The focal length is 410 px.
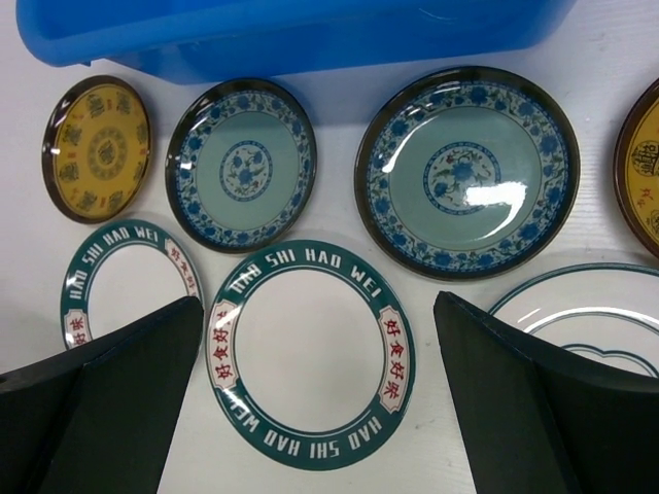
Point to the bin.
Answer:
(289, 31)

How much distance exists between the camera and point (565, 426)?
0.215 ft

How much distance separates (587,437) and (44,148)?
52.5cm

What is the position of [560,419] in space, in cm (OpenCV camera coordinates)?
(3.8, 2.8, 6.7)

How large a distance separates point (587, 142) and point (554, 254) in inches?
3.08

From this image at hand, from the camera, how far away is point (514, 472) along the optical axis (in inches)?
3.36

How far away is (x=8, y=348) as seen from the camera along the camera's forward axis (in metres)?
0.463

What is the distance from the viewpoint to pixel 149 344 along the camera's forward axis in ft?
0.351

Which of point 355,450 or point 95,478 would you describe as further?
point 355,450

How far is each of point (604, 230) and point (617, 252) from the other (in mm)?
16

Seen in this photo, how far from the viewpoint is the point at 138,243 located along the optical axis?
1.311 feet

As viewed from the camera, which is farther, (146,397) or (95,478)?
(146,397)

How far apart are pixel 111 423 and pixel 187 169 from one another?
0.318m

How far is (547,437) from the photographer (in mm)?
71

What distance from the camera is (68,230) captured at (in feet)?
1.432

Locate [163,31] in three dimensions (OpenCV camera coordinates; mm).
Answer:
(-100, -130, 238)

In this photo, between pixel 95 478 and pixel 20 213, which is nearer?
pixel 95 478

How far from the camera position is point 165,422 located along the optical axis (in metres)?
0.115
